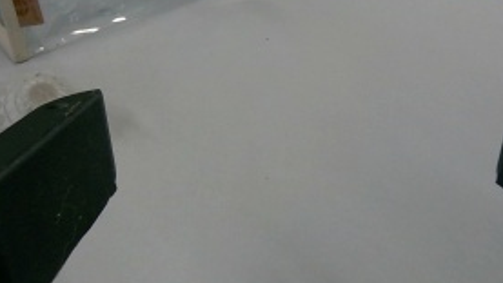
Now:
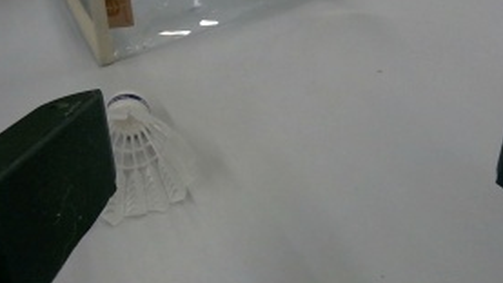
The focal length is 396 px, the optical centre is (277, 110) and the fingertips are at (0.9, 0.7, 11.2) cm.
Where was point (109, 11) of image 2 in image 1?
[18, 11]
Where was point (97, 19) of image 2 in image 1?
[7, 18]
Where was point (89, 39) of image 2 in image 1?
[3, 42]
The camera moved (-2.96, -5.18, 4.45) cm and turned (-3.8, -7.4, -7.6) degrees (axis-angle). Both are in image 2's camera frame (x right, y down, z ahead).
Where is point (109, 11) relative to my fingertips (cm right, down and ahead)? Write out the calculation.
Same point in image 1: (18, 11)
Lens distortion: small
With the camera's turn undone = (18, 11) rotated by (3.8, 7.4, 7.6) degrees = (97, -38)
Parallax in y = -38 − 11 = -49 px
Pixels from centre = -38 − 110 = -148 px
Depth = (focal length × move down − pixels from centre × move ahead) / parallax = (396 × (-5.18) − (-148) × 4.45) / (-49) = (-2051.28 − (-658.6)) / (-49) = -1392.68 / (-49) = 28.4 cm
Right of the camera = (x − centre x) × depth / focal length = (109 − 277) × 28.4 / 396 = -12.0 cm
Down from the camera = (y − centre y) × depth / focal length = (11 − 110) × 28.4 / 396 = -7.1 cm
Offset = (right, down, depth) − fingertips = (-12.0, -7.1, 28.4) − (0.9, 0.7, 11.2) = (-12.9, -7.8, 17.2) cm
Is that point where the fingertips would close? no
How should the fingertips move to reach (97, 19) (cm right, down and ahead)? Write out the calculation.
Same point in image 1: (7, 18)
Lens distortion: small
With the camera's turn undone = (7, 18) rotated by (3.8, 7.4, 7.6) degrees = (87, -32)
Parallax in y = -32 − 19 = -51 px
Pixels from centre = -32 − 110 = -142 px
Depth = (focal length × move down − pixels from centre × move ahead) / parallax = (396 × (-5.18) − (-142) × 4.45) / (-51) = (-2051.28 − (-631.9)) / (-51) = -1419.38 / (-51) = 27.8 cm
Right of the camera = (x − centre x) × depth / focal length = (97 − 277) × 27.8 / 396 = -12.6 cm
Down from the camera = (y − centre y) × depth / focal length = (19 − 110) × 27.8 / 396 = -6.4 cm
Offset = (right, down, depth) − fingertips = (-12.6, -6.4, 27.8) − (0.9, 0.7, 11.2) = (-13.5, -7.1, 16.6) cm
Is that point where the fingertips would close? no
